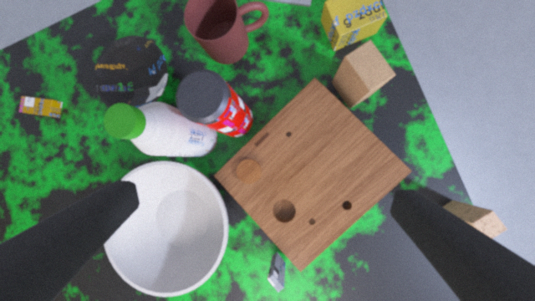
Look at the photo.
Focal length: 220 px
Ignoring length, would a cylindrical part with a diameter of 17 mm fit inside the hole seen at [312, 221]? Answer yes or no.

No

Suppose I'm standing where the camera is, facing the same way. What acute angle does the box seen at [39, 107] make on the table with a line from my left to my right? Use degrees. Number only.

8

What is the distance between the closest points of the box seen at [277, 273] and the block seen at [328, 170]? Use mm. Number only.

17

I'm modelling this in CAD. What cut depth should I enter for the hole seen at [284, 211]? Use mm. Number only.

14

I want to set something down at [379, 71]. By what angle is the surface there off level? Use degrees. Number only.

0

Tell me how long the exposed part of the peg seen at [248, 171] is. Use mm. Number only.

6

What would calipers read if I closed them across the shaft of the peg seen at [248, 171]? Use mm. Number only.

33

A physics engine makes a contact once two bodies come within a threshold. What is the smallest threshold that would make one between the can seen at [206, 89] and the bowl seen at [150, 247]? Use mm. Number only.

58

